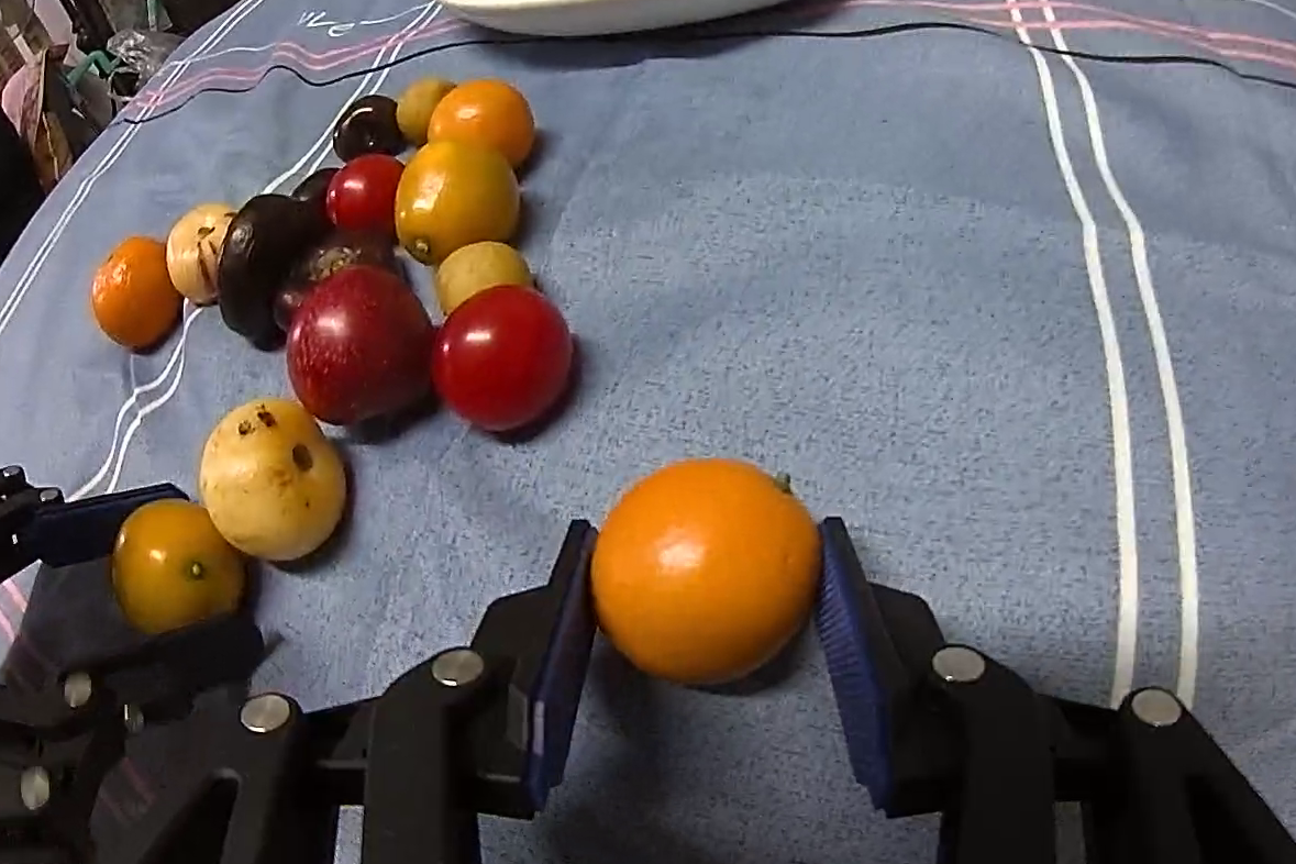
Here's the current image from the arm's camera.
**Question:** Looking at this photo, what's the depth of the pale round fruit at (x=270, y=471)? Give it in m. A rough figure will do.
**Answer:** 0.13 m

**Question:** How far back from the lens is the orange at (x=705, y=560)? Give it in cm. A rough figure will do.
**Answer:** 10 cm

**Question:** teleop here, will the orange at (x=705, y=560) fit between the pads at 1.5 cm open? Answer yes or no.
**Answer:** no

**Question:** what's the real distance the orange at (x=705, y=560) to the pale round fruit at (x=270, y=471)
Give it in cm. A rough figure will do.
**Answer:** 10 cm

